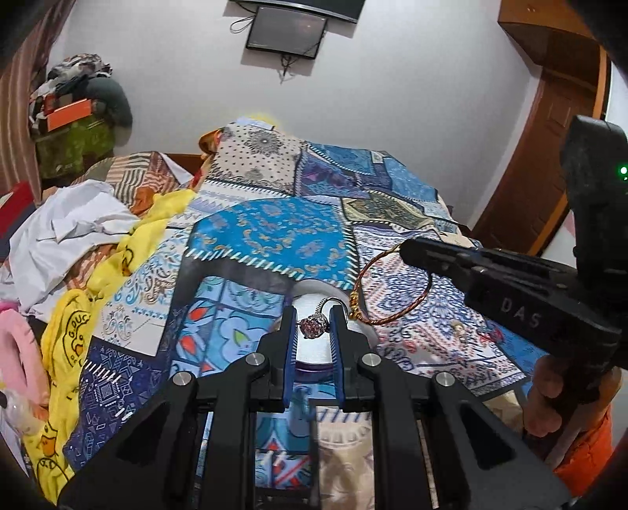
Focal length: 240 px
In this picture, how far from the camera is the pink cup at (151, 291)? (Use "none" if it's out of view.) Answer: none
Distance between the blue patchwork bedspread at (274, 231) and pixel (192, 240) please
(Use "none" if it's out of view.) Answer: It comes to 11.5cm.
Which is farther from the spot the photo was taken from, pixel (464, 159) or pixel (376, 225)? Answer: It's pixel (464, 159).
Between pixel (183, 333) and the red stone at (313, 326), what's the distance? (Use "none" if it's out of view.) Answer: About 14.3cm, straight-line.
